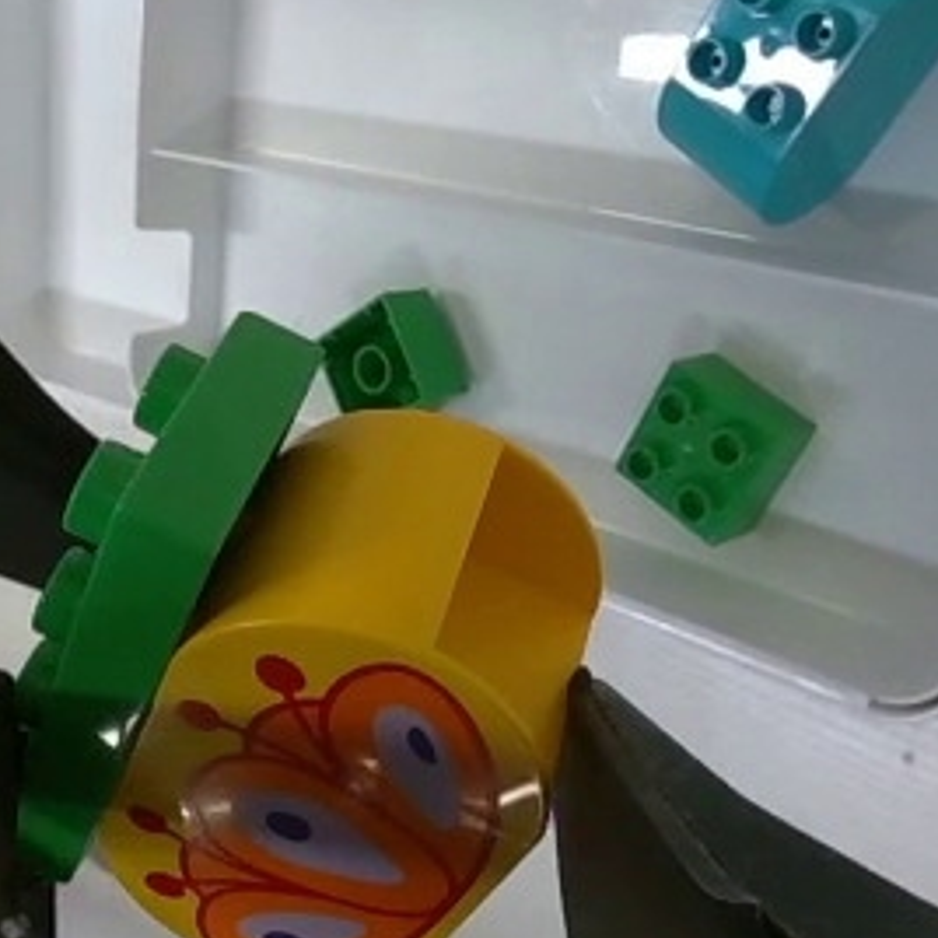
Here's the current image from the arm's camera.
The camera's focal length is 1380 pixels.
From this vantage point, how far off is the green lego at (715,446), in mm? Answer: 310 millimeters
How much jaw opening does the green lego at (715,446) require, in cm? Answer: 3.5 centimeters
